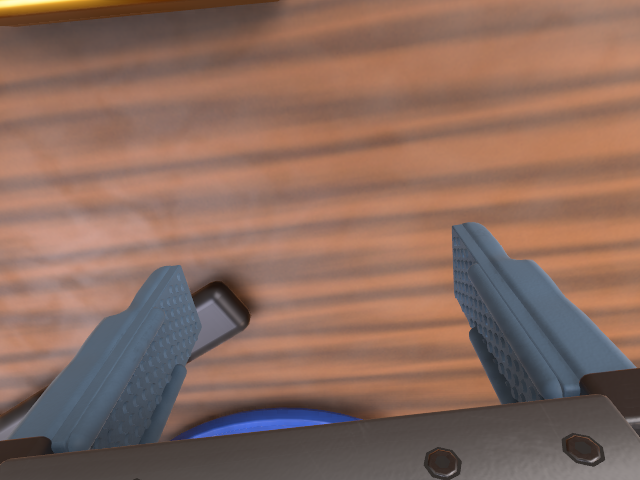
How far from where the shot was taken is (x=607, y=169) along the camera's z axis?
218mm

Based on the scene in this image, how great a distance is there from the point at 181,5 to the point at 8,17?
0.063 m

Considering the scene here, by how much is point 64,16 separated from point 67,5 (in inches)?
0.77

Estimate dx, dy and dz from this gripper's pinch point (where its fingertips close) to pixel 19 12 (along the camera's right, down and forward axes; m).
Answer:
(-0.110, -0.097, 0.002)

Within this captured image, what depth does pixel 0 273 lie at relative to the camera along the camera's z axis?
25.0 cm

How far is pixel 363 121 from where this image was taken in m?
0.210

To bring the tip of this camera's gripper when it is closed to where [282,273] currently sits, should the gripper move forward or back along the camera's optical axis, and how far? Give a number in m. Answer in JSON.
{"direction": "forward", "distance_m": 0.094}

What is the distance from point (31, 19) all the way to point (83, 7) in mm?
32

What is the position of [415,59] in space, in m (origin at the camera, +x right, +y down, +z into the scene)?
(0.045, -0.085, 0.198)

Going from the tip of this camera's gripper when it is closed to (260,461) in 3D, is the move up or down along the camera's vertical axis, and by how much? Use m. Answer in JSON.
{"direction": "down", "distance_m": 0.018}

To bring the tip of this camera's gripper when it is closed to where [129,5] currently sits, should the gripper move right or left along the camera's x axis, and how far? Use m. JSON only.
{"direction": "left", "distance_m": 0.070}

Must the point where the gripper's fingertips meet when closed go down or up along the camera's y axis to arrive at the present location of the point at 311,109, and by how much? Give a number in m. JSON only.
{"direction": "up", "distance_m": 0.078}

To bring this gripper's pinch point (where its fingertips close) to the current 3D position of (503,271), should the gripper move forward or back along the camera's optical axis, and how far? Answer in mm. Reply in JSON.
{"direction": "back", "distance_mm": 42}

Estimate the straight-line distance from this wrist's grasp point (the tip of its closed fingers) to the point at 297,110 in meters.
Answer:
0.096

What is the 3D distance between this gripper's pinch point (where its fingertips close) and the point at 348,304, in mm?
107

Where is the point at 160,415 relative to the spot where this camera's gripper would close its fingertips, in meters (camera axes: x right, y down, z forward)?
(-0.044, 0.035, -0.035)

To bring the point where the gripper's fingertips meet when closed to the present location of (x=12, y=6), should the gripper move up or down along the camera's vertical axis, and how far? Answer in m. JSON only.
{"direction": "up", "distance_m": 0.098}

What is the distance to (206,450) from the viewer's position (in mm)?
64

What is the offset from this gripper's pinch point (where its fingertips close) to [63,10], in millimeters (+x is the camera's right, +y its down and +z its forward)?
(-94, -99, 3)

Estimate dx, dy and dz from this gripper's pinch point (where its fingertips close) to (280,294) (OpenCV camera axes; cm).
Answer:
(-2.3, 1.9, 10.0)
